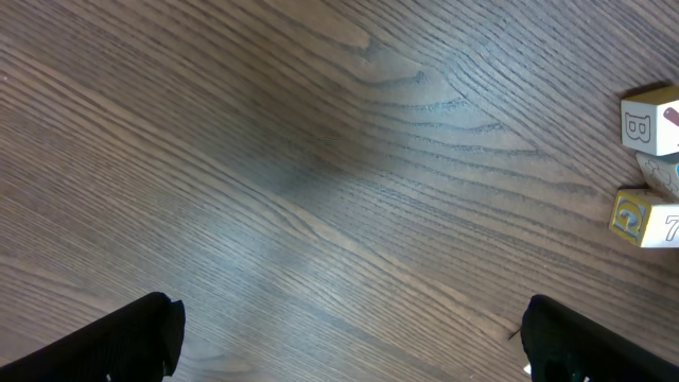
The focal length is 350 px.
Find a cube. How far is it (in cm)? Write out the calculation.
Pixel: (649, 110)
Endpoints: (649, 91), (649, 153)
Size in the image = 153 − 91 = 62 px
Actual size ≈ 3.7 cm
Distance = focal length × actual size / size in the image = 350 × 3.7 / 62 = 20.9 cm
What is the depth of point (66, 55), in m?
0.220
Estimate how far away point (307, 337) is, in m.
0.295
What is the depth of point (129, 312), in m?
0.082
